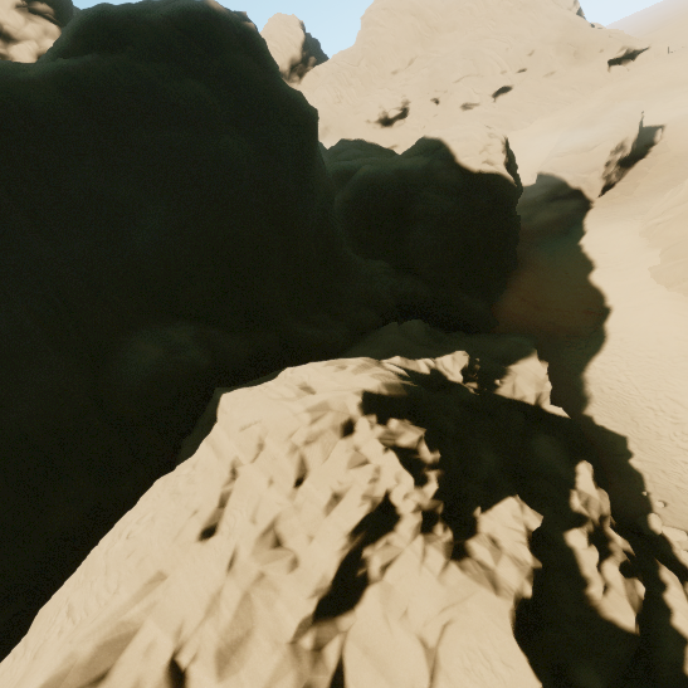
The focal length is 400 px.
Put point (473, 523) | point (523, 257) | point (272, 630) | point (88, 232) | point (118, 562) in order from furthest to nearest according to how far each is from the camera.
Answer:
point (523, 257)
point (88, 232)
point (473, 523)
point (118, 562)
point (272, 630)

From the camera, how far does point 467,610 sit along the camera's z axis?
894 cm

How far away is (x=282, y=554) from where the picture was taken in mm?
9300

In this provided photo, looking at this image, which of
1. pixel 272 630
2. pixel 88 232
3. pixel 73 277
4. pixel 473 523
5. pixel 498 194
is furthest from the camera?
pixel 498 194

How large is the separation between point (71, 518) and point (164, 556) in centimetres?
739

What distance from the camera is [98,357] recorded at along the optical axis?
59.4ft

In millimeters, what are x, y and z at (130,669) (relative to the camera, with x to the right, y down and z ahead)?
(-4004, 6142, 7745)

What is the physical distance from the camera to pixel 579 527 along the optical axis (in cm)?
1231

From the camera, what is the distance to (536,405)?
18.7m

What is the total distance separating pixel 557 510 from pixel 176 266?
19.0 metres

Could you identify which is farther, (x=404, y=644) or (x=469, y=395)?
(x=469, y=395)

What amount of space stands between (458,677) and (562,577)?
458 centimetres

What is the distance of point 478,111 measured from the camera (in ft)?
196

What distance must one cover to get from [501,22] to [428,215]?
5074 centimetres

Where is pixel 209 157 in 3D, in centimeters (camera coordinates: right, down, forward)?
(-640, -892, 1974)

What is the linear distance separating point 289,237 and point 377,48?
210 ft

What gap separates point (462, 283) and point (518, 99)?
43834mm

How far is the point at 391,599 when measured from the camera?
917cm

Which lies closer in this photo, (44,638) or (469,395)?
(44,638)

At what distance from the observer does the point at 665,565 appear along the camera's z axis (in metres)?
12.9

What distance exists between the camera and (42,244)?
19.0 meters

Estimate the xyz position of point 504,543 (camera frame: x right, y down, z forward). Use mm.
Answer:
(4431, 5483, 10766)

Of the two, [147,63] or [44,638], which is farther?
[147,63]
